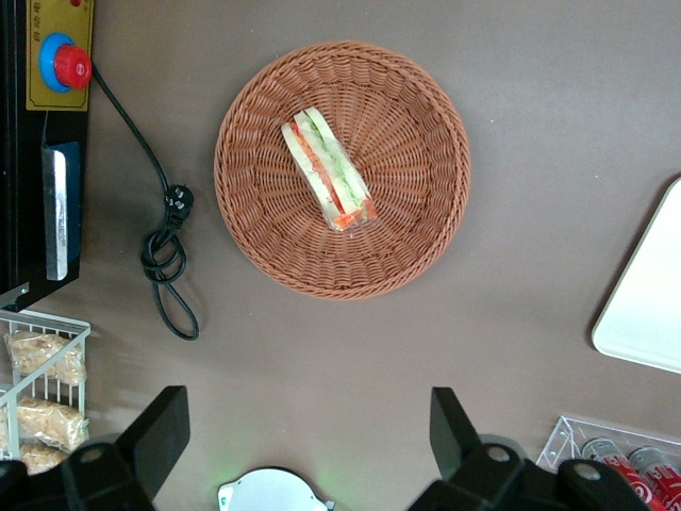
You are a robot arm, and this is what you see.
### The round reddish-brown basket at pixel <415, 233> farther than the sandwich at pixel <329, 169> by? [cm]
~9.7 centimetres.

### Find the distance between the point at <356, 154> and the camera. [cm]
~49.6 centimetres.

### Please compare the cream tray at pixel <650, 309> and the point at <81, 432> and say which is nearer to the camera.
The cream tray at pixel <650, 309>.

